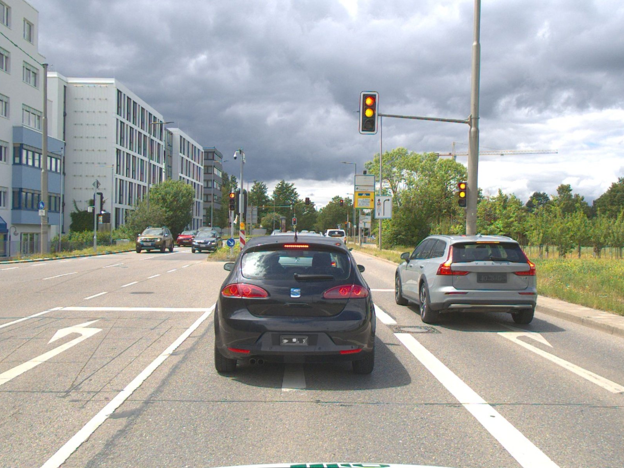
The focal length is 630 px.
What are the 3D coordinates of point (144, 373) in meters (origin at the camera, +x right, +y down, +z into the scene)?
(-1.81, 1.43, 6.79)

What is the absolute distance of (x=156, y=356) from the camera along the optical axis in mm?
7638

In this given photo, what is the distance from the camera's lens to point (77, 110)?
77.3m

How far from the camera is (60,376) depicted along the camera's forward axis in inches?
258

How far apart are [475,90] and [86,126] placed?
64737mm

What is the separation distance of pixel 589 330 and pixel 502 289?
5.01 ft

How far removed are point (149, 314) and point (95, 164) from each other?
70601mm

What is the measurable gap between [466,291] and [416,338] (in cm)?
136

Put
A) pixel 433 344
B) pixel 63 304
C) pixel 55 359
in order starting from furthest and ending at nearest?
pixel 63 304, pixel 433 344, pixel 55 359

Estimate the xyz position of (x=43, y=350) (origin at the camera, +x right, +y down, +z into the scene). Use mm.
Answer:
(-3383, 1403, 7932)

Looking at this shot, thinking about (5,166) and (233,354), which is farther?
(5,166)

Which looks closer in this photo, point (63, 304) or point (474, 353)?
point (474, 353)

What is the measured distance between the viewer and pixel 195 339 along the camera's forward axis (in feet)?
29.2

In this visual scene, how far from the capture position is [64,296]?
14.5 m

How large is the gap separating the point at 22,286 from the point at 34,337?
9.37m

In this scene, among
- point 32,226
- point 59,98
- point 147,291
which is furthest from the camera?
point 59,98

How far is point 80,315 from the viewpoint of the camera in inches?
443

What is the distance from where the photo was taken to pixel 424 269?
11.0m

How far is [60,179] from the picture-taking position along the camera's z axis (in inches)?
2438

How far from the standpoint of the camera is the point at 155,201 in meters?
59.6

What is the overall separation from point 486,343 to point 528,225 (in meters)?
53.7

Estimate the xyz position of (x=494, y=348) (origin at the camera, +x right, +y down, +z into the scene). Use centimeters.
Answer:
(246, 147, 849)

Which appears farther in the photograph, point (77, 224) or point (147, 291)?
point (77, 224)
